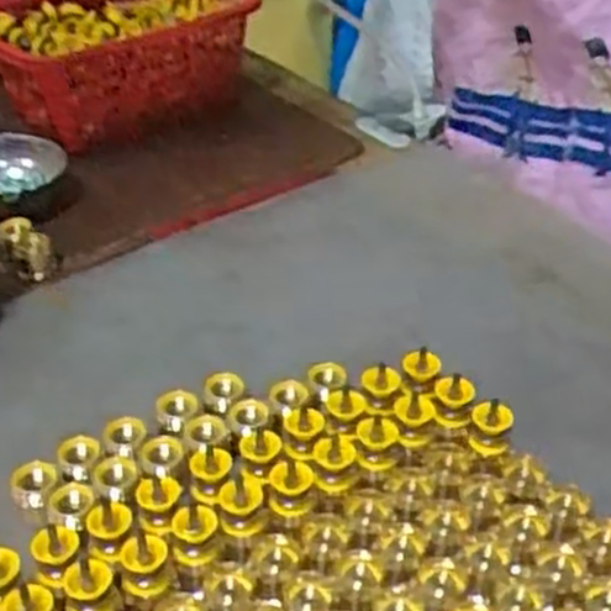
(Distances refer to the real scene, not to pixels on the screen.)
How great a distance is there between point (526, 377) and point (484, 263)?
5.35 inches

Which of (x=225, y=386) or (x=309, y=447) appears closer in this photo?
(x=309, y=447)

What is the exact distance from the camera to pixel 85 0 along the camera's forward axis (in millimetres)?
959

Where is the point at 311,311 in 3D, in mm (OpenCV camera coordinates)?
(5, 5, 753)

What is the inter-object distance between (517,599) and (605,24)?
1.605 feet

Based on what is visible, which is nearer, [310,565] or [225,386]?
[310,565]

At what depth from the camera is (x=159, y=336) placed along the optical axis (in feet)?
2.41

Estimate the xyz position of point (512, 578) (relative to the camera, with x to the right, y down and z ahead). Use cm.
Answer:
(11.4, 15.0, 51.0)

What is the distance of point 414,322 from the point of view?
0.72 m

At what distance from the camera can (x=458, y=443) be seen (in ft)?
1.93

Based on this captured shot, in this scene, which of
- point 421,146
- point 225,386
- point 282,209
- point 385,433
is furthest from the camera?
point 421,146

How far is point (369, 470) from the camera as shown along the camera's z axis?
1.850ft

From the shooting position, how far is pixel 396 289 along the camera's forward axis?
0.76 meters

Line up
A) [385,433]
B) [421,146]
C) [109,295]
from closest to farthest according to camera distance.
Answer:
[385,433], [109,295], [421,146]

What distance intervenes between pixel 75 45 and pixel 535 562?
64.9 centimetres

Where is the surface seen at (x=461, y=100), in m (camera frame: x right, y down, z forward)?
(0.156, -0.205, 0.956)

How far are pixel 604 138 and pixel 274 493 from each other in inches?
18.47

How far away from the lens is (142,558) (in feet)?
1.62

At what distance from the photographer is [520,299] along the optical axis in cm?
73.7

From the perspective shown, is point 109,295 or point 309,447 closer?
point 309,447

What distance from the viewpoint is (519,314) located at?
2.370 ft

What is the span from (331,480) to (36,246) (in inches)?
13.90

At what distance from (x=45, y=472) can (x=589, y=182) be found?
0.55 meters
